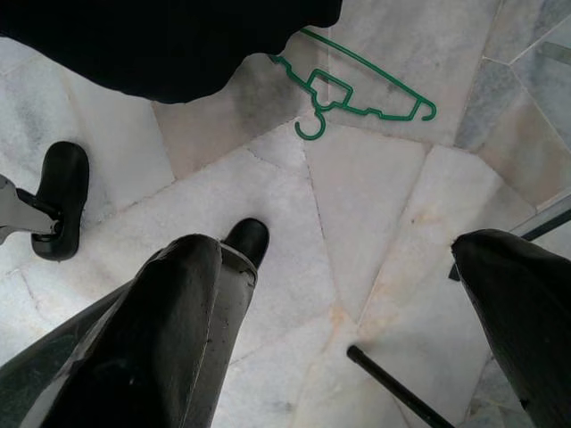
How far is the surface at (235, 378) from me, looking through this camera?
~652 mm.
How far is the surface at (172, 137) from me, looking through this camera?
~606 mm.
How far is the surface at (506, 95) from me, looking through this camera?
~645 mm.
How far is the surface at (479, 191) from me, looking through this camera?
~656 mm.
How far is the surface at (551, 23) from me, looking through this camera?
~642 mm.
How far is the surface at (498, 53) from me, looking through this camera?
~638 mm.
